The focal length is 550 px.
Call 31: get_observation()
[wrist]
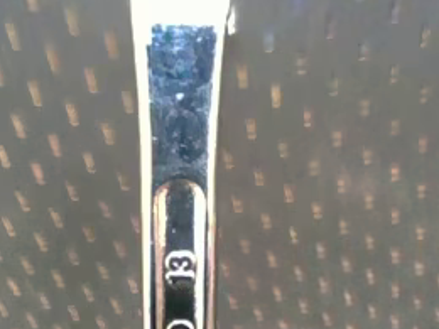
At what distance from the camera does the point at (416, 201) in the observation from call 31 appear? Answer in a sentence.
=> I'd say 11.2 in.
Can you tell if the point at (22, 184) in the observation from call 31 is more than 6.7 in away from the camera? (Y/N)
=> Y
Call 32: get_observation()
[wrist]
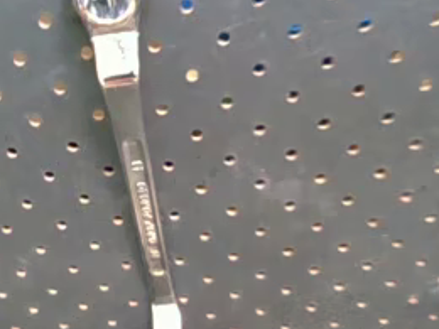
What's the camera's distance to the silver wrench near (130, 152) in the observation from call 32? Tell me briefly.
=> About 8.8 in.
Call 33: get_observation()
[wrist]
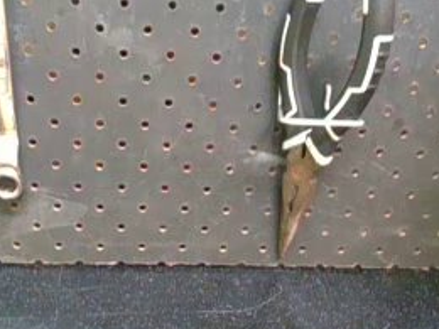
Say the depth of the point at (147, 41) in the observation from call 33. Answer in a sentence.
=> Its depth is about 12.0 in.
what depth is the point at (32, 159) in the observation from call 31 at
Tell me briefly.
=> 10.0 in, roughly.
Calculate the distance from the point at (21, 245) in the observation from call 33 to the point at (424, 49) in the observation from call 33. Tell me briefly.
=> roughly 10.4 in
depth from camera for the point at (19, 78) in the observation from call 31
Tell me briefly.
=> 9.2 in or so.
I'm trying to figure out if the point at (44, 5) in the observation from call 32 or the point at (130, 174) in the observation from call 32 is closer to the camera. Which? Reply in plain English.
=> Going with the point at (44, 5) in the observation from call 32.
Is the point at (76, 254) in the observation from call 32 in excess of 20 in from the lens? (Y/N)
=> N
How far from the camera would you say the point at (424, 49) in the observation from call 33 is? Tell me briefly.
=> 13.0 in or so.
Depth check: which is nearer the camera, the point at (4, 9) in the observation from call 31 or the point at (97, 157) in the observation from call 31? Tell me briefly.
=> The point at (4, 9) in the observation from call 31.
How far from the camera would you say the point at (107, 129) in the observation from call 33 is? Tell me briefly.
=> About 12.4 in.
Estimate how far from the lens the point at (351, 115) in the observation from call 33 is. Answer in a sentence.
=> It's 11.5 in away.
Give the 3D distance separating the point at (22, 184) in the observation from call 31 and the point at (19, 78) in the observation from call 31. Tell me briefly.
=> ~2.1 in
